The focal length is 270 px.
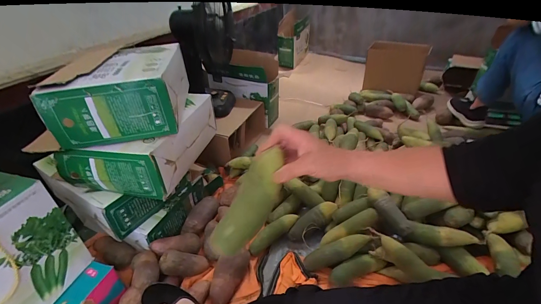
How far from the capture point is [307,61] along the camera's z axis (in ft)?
7.336

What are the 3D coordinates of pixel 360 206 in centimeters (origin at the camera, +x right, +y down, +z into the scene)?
(28.9, 17.8, 86.8)

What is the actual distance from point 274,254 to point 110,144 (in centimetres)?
56.3

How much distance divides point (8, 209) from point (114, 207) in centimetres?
20.8

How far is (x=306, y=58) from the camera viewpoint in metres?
2.249

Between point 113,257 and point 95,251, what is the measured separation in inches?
3.89

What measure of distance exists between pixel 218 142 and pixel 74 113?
22.01 inches

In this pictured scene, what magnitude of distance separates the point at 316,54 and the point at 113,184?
7.116 feet

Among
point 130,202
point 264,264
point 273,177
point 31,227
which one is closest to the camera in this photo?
point 273,177

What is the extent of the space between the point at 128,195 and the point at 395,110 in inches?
57.49

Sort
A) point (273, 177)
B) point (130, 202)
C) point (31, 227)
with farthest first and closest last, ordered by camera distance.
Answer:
1. point (130, 202)
2. point (31, 227)
3. point (273, 177)

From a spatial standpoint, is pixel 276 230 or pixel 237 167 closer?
pixel 276 230

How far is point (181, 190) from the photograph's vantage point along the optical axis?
884mm

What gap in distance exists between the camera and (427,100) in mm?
1619

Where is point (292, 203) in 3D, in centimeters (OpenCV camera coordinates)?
(8.0, 18.5, 97.0)

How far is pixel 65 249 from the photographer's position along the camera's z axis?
24.24 inches

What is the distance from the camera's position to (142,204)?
76.1 cm

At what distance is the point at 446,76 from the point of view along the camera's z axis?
1873 mm

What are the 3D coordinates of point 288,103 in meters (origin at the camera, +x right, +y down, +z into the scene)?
(0.113, -0.314, 1.725)

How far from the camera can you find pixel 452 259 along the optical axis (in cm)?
78.3

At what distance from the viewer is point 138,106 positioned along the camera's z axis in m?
0.595

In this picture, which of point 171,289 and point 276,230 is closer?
point 171,289

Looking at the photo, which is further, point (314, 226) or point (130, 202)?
point (314, 226)
